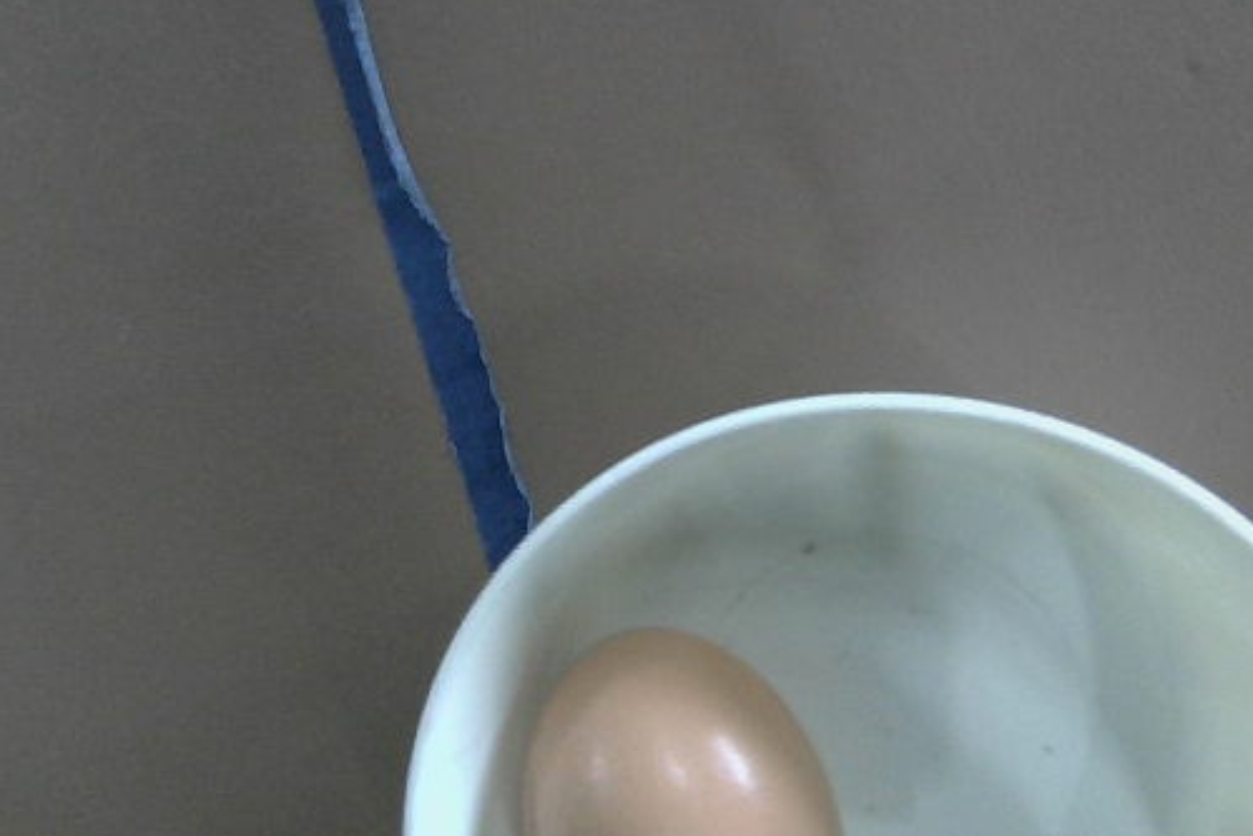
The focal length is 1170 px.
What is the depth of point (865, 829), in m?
0.18
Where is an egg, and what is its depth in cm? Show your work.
Location: (679, 761)
Endpoints: (528, 750), (814, 750)
Apparent span = 814 − 528 = 286 px
Real span ≈ 4.0 cm
Distance = focal length × real span ÷ apparent span = 1170 × 4.0 ÷ 286 = 16.4 cm
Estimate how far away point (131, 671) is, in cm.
20.4
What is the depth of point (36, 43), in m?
0.20
